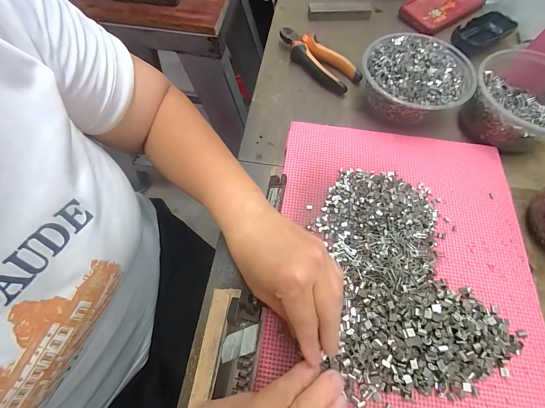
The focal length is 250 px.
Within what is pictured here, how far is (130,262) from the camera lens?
22.8 cm

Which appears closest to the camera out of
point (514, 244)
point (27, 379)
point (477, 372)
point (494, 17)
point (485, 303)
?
point (27, 379)

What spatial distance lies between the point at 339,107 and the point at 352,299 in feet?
0.857

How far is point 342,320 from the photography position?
0.743 feet

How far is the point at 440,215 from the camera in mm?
272

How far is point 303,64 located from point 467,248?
33.1 cm

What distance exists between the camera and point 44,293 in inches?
6.69

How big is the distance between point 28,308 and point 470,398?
34.5cm

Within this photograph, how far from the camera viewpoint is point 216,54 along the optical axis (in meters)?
0.536

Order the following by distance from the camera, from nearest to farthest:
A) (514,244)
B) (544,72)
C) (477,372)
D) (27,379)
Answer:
(27,379), (477,372), (514,244), (544,72)

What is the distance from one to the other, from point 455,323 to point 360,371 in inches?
3.57

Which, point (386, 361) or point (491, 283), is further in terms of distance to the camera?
point (491, 283)

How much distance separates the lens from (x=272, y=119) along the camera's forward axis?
35.0cm

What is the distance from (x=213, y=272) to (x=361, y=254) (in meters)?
0.153

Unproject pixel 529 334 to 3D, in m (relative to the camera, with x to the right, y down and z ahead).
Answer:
(0.238, 0.120, 0.227)

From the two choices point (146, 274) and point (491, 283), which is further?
point (146, 274)

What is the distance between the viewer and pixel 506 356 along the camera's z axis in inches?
8.53

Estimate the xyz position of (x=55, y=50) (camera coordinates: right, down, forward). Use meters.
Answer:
(-0.151, -0.107, 0.171)

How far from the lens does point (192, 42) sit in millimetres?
518

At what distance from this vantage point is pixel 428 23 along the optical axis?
1.377ft

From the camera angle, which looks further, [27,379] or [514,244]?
[514,244]

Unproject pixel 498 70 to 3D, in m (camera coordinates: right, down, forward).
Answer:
(0.295, -0.175, 0.322)

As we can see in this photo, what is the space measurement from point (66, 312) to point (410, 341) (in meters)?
0.267
